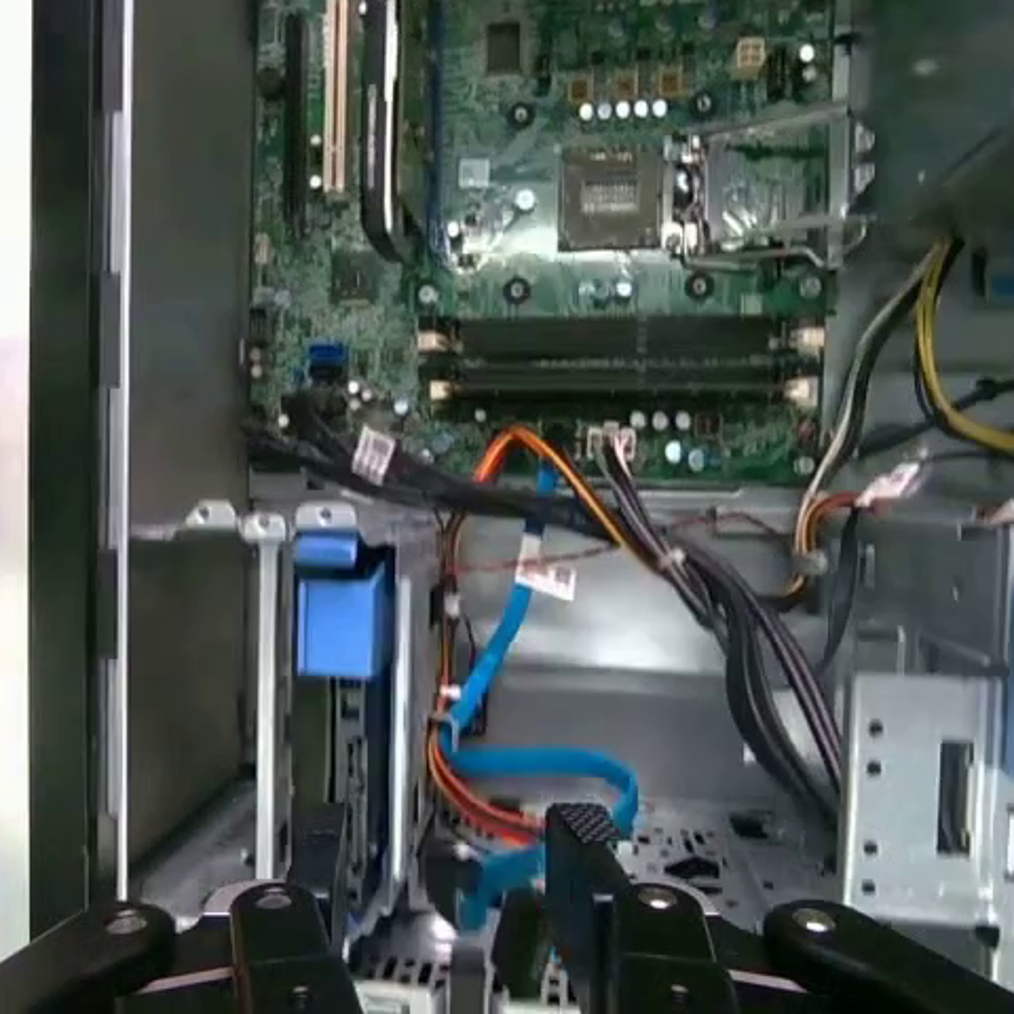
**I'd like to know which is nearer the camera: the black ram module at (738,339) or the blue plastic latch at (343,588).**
the blue plastic latch

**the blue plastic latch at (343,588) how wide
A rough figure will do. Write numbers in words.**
one inch

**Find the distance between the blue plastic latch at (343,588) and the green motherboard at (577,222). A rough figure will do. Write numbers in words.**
eight inches

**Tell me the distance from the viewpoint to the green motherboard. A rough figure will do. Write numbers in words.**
fourteen inches

